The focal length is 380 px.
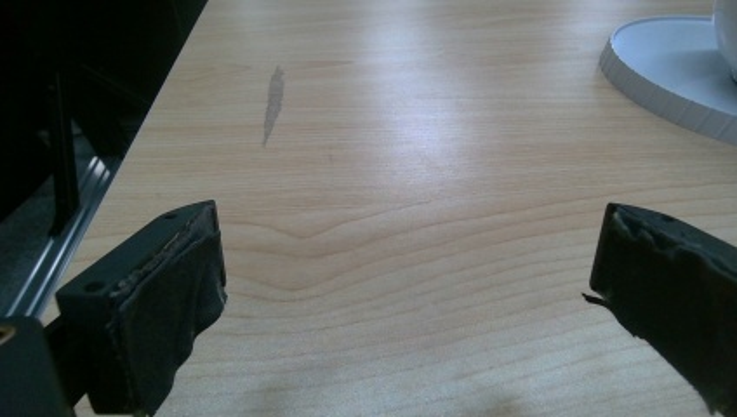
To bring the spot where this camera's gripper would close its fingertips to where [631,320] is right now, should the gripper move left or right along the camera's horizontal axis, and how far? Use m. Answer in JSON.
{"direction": "right", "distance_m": 0.048}

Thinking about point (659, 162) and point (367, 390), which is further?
point (659, 162)

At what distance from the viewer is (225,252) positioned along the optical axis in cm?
15.1

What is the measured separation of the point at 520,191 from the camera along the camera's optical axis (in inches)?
6.99

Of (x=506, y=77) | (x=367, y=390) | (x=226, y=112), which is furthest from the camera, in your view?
(x=506, y=77)

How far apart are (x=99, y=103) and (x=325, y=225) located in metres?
1.362

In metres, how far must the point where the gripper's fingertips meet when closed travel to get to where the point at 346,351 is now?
0.044

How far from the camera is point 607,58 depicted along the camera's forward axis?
26.4 centimetres

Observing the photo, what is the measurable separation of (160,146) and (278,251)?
10.1 centimetres

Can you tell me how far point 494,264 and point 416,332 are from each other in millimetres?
44

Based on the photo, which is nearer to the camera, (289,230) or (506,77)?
(289,230)

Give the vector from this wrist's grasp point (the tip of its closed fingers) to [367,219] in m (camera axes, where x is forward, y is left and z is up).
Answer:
(0.051, 0.010, 0.003)

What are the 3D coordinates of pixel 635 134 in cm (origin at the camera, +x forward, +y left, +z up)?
(21.1, -15.1, 4.2)

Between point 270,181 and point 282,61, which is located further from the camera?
point 282,61

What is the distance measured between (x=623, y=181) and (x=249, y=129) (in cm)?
19.6

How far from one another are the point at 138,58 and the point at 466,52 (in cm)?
118.5

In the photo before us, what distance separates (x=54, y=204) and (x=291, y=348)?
1.466m

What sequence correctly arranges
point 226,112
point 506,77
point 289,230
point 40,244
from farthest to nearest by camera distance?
point 40,244 → point 506,77 → point 226,112 → point 289,230

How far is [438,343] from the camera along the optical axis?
12.6cm

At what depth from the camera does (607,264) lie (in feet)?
0.282

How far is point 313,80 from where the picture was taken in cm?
25.2

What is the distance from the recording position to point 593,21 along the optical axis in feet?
1.092

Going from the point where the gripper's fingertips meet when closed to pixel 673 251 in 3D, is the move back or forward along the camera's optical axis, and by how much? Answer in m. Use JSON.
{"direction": "back", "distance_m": 0.043}

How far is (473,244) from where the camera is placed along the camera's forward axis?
155 millimetres

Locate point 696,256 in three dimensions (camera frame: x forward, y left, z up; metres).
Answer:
(0.067, -0.058, -0.008)

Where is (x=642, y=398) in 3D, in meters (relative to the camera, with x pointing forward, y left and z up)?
(0.114, -0.083, -0.058)

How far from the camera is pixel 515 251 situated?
6.01 inches
